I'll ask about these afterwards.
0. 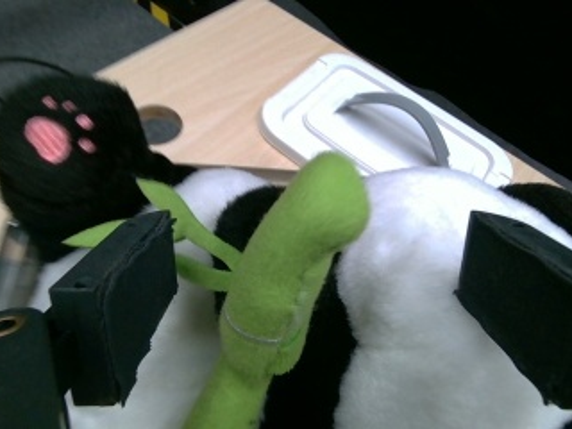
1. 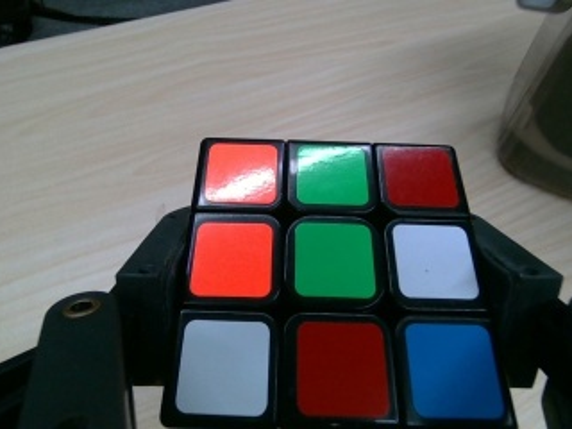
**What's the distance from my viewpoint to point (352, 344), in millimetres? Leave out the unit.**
70

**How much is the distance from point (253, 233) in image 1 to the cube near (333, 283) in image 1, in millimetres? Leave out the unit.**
20

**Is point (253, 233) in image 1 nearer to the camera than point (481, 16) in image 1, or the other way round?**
point (253, 233) in image 1

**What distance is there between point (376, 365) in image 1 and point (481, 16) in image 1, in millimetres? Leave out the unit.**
411

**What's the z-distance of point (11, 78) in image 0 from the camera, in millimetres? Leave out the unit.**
1159

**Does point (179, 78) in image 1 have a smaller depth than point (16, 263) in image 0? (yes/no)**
no

